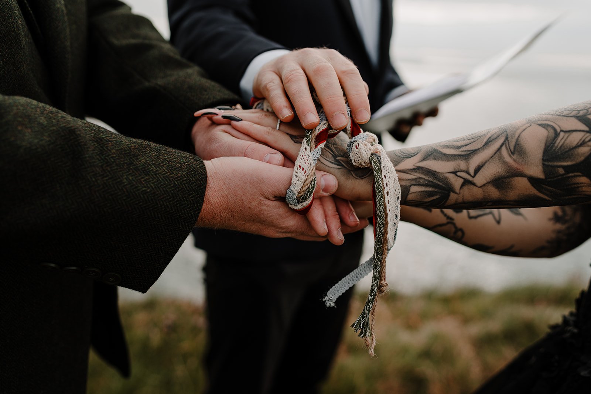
<question>What's your best estimate of how long the open book is? Report lengths in inches.</question>
<answer>11.7 inches</answer>
<question>Determine whether the braided cord near (381, 205) or the open book is closer to the camera.</question>
<answer>the braided cord</answer>
